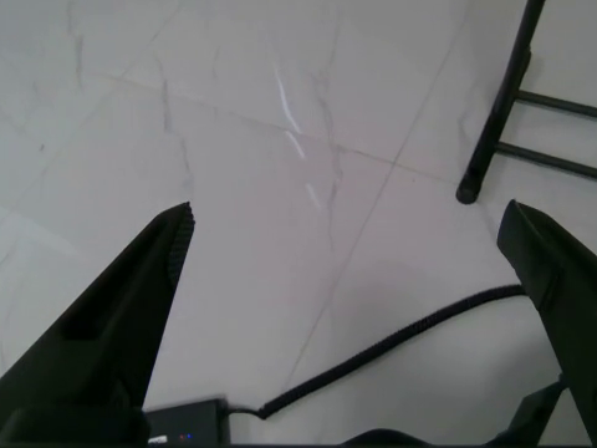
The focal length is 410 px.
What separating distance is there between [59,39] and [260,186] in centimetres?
85.9

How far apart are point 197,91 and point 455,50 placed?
0.633 metres

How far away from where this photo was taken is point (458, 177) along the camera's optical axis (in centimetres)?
79.3

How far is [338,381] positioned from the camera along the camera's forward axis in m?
0.684

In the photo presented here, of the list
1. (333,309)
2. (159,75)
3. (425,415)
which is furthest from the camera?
(159,75)

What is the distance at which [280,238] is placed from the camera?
0.815 meters

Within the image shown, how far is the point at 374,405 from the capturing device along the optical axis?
0.658 metres

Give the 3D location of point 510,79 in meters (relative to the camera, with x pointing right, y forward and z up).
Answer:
(0.389, 0.723, 0.266)

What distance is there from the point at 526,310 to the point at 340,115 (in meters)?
0.547

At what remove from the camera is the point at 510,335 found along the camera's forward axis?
0.654 meters

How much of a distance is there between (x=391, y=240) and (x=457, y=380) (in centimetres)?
26.5

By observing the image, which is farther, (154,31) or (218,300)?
(154,31)

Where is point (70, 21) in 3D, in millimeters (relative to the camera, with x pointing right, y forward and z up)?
(-692, 1247, 615)

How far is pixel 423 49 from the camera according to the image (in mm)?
949

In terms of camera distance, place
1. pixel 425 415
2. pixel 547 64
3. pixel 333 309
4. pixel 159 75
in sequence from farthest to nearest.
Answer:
pixel 159 75 → pixel 547 64 → pixel 333 309 → pixel 425 415

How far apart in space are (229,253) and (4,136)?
75.2cm

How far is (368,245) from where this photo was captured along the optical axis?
77.0cm

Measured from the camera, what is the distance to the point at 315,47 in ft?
3.333

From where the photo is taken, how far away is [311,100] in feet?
3.103

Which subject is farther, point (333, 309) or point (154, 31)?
point (154, 31)

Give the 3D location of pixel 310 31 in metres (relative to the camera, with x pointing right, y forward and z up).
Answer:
(0.032, 1.044, 0.496)

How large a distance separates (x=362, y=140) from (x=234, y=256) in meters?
0.368

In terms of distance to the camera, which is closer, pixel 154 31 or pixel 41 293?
pixel 41 293
